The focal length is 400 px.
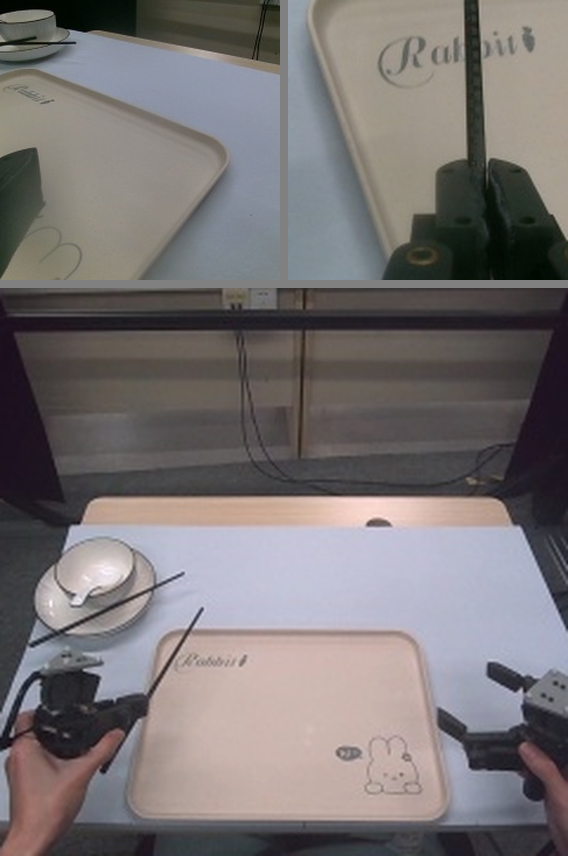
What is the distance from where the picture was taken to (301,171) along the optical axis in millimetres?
170

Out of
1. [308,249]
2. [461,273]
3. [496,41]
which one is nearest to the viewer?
[461,273]

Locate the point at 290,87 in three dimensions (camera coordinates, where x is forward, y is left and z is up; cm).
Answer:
(18.9, 6.4, 2.4)

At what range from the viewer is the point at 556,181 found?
0.20m

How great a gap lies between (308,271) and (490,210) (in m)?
0.09

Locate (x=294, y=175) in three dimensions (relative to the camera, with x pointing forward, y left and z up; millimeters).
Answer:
(168, 56, -15)

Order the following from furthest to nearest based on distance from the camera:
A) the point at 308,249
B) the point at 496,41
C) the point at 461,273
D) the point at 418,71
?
1. the point at 496,41
2. the point at 418,71
3. the point at 308,249
4. the point at 461,273

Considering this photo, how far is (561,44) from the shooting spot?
0.806 feet

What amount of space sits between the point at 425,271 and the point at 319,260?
0.337 feet

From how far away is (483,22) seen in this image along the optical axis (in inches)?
9.35

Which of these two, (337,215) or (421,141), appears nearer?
(337,215)

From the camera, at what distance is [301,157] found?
17.3 cm

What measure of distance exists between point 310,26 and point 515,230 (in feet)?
0.51

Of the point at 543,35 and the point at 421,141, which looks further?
the point at 543,35

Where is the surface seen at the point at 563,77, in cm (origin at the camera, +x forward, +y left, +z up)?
(23.3, -8.0, 3.7)

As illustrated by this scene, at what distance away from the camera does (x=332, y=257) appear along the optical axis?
15.6cm

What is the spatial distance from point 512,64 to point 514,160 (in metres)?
0.06

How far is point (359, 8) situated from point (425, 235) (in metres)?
0.17

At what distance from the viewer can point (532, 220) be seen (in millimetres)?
76

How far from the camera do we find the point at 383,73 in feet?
0.67

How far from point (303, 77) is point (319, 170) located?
49 millimetres

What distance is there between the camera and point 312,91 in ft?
0.62
